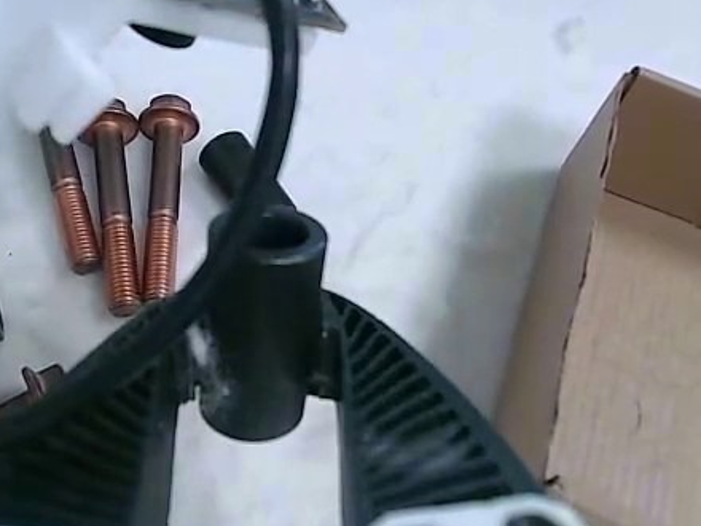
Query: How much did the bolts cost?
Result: I can't tell what the bolts cost from a photo.
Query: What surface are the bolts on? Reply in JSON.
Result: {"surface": "flat white surface"}
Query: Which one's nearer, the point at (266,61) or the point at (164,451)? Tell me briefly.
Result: Looks like the point at (164,451).
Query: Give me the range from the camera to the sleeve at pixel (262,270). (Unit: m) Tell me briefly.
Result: Roughly 0.115 meters from the viewpoint.
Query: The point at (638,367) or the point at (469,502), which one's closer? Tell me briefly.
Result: That's the point at (469,502).
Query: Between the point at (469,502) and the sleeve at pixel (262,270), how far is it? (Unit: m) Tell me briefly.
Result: They're about 0.048 meters apart.
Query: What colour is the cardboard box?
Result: Light brown
